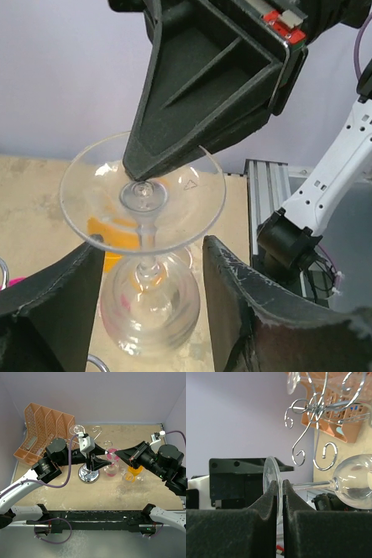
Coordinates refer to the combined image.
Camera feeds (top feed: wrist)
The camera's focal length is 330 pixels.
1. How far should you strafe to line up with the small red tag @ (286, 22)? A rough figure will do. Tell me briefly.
Approximately 6 cm right.
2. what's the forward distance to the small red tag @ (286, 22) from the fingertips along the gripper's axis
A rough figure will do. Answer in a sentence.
I'd say 6 cm.
